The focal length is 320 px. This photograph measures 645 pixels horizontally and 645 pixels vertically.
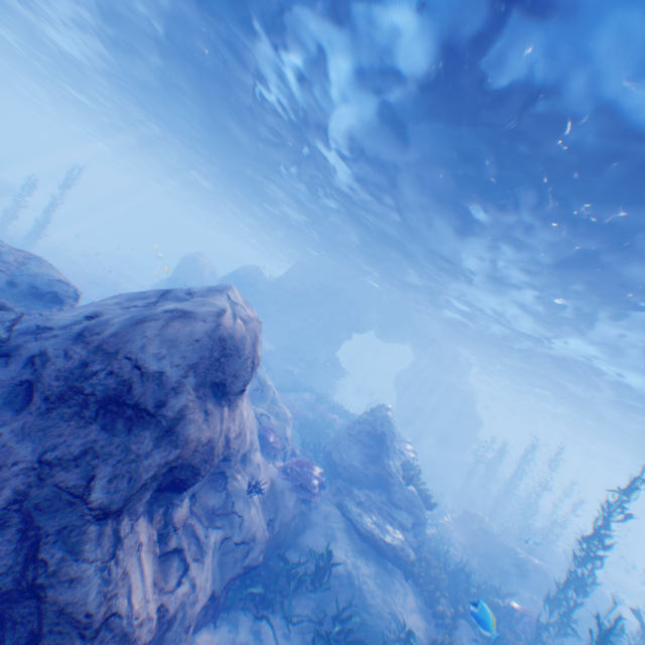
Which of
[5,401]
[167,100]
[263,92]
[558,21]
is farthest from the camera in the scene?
[167,100]

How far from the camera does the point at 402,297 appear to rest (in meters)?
28.6

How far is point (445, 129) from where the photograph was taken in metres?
9.21

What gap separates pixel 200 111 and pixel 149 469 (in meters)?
18.6

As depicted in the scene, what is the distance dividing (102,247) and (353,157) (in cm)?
5609

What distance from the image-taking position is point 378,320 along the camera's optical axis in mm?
32000

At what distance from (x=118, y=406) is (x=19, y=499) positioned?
1.47 metres

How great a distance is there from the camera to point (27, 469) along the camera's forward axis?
4.14 meters

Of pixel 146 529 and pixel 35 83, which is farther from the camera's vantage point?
pixel 35 83

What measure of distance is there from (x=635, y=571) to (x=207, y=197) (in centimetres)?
6408

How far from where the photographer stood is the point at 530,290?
48.9 ft

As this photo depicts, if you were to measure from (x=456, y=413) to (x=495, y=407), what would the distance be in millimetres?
40444

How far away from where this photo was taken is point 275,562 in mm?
8711

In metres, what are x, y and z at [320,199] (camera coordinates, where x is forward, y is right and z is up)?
(18.70, -0.09, 7.16)

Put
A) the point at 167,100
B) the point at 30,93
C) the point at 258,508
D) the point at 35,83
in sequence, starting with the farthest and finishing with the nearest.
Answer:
the point at 30,93
the point at 35,83
the point at 167,100
the point at 258,508

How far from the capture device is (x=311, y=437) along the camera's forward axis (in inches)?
759

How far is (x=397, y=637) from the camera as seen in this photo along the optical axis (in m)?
7.47

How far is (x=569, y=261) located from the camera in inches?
452

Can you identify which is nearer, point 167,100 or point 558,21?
point 558,21

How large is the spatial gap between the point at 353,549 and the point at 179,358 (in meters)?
8.34

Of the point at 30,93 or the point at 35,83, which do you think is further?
the point at 30,93

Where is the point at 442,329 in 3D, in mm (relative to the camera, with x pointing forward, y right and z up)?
(30812, 11507, -626)

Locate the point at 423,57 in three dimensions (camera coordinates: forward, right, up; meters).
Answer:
(7.67, 2.41, 6.29)
